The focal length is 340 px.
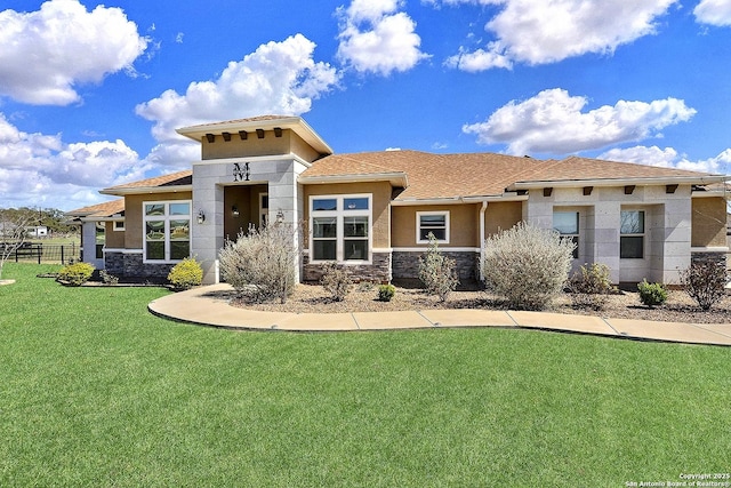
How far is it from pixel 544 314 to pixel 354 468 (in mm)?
6419

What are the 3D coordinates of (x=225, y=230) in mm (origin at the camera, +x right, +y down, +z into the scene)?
(-5802, -568, 14297)

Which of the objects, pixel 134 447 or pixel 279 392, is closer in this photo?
pixel 134 447

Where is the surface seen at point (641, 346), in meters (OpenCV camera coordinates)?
(4.58, 1.71, 5.73)

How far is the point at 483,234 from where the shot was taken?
1297 cm

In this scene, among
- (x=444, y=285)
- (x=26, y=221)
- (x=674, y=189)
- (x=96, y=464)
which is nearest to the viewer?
(x=96, y=464)

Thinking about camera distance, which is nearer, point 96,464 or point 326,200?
point 96,464

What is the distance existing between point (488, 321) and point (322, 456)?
501 cm

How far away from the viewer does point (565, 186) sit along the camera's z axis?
37.7ft

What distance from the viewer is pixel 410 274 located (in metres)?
13.8

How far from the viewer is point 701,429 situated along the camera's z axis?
342cm

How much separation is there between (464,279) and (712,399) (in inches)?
376

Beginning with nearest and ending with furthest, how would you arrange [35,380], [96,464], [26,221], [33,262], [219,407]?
[96,464], [219,407], [35,380], [26,221], [33,262]

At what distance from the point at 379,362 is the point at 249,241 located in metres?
6.19

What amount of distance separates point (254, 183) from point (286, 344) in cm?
868

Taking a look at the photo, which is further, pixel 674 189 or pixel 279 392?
pixel 674 189

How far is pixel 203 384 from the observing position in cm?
441

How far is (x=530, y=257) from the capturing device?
835 centimetres

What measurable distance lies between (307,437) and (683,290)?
1361 cm

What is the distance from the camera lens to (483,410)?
12.3 feet

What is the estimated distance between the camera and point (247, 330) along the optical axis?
6727 mm

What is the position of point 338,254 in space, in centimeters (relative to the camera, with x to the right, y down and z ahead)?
(-102, 39, 1313)

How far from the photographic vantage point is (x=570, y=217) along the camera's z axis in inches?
484
